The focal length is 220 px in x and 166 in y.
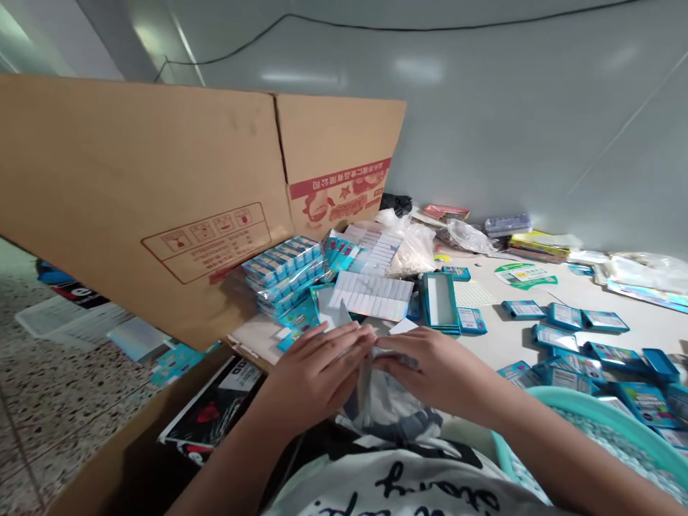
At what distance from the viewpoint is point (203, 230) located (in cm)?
45.6

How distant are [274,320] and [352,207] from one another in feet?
1.96

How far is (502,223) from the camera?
3.231ft

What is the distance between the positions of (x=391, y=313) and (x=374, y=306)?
0.06m

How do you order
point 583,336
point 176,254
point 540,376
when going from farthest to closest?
point 583,336 > point 540,376 > point 176,254

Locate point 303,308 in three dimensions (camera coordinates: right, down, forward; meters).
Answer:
(-0.138, 0.229, 0.787)

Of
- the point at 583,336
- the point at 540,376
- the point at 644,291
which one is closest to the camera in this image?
the point at 540,376

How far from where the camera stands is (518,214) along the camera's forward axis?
987 millimetres

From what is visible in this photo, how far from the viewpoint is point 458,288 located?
81.8cm

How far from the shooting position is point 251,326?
72.3 cm

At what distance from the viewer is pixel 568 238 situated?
90.2 cm

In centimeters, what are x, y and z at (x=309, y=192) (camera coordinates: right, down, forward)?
(-9.2, -24.2, 62.8)

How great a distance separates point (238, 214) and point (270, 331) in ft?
1.56

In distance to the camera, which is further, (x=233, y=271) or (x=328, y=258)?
(x=328, y=258)

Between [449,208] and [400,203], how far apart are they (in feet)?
0.85

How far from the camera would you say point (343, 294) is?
2.437 feet

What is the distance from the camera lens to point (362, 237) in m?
0.87

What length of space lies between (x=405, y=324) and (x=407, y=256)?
330 millimetres

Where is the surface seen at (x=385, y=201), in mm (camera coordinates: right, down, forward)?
(226, -402, 1176)

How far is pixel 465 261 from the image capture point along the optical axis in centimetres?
98.2

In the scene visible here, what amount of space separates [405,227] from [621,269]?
912mm

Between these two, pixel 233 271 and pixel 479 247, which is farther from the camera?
pixel 479 247
